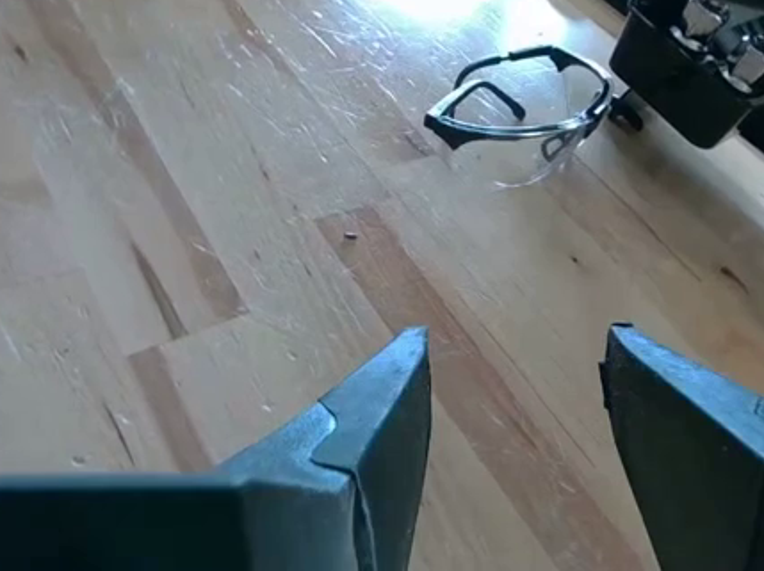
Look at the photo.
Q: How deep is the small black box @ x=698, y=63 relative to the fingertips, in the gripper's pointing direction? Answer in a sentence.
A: For the fingertips to be even with the small black box @ x=698, y=63, the arm must advance 227 millimeters.
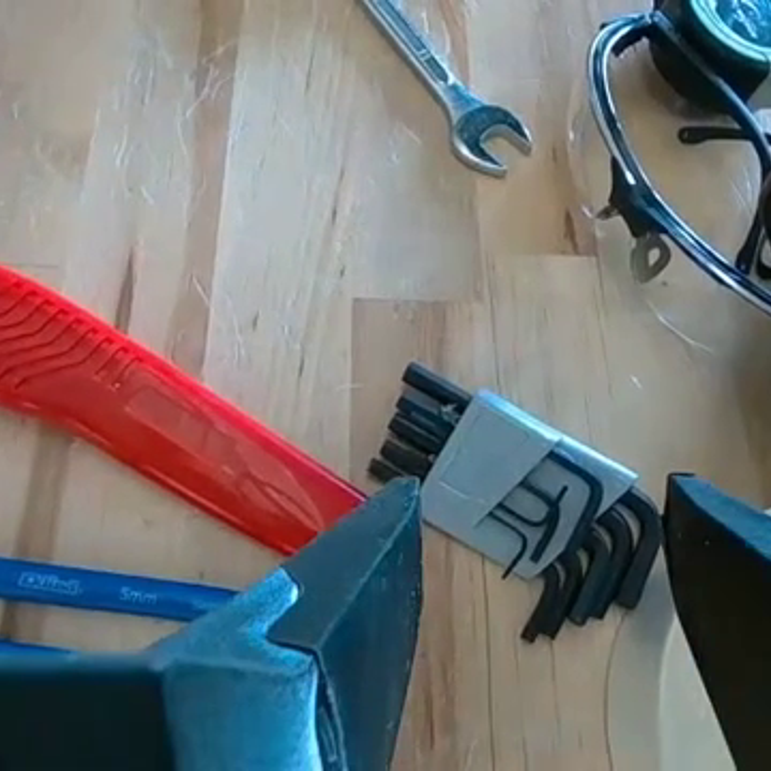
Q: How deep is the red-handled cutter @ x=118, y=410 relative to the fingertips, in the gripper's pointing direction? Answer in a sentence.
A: For the fingertips to be even with the red-handled cutter @ x=118, y=410, the arm must advance 76 millimeters.
